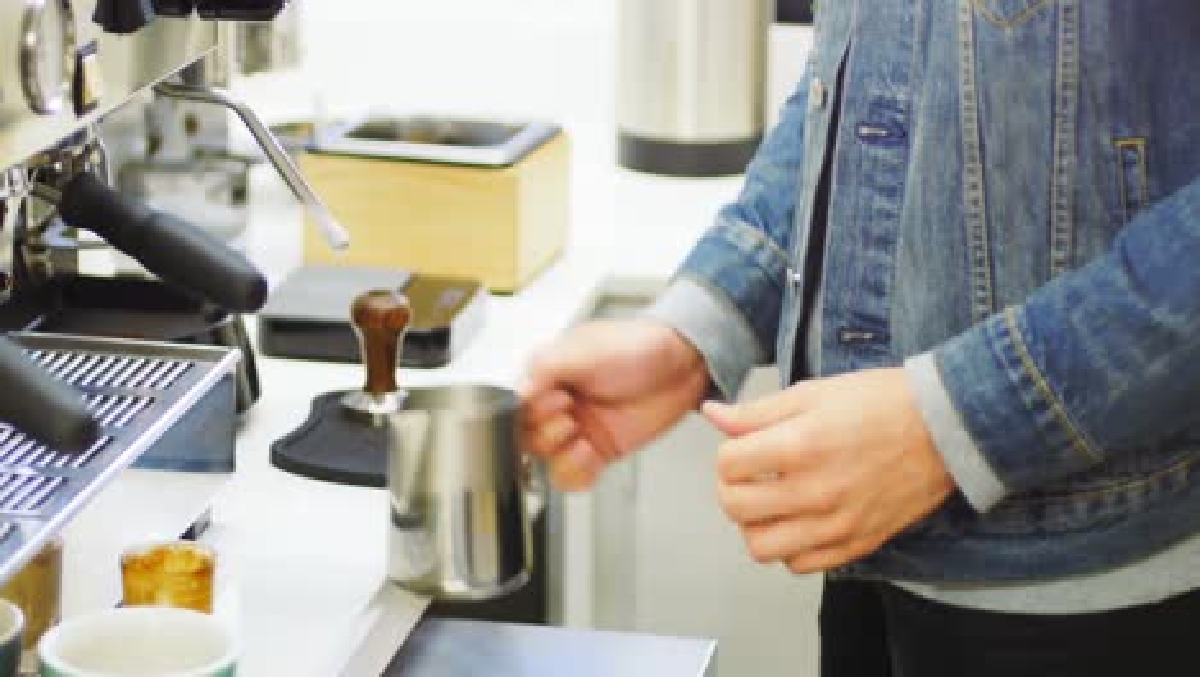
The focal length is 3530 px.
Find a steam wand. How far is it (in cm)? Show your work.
Location: (270, 152)
Edge pixels: (160, 83), (347, 234)
Apparent span = √((347 - 160)² + (234 - 83)²) = 240 px
Actual span ≈ 16.3 cm
Distance from the camera = focal length × actual span / apparent span = 3530 × 16.3 / 240 = 239.7 cm
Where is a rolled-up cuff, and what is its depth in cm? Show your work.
Location: (952, 437)
Edge pixels: (911, 357), (991, 509)
Apparent span = √((991 - 911)² + (509 - 357)²) = 172 px
Actual span ≈ 10.3 cm
Distance from the camera = focal length × actual span / apparent span = 3530 × 10.3 / 172 = 211.4 cm
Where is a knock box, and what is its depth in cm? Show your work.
Location: (444, 196)
Edge pixels: (314, 185), (567, 206)
Apparent span = √((567 - 314)² + (206 - 185)²) = 254 px
Actual span ≈ 22.3 cm
Distance from the camera = focal length × actual span / apparent span = 3530 × 22.3 / 254 = 309.9 cm
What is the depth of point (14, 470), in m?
2.163
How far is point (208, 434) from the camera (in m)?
2.355
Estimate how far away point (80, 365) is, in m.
2.341
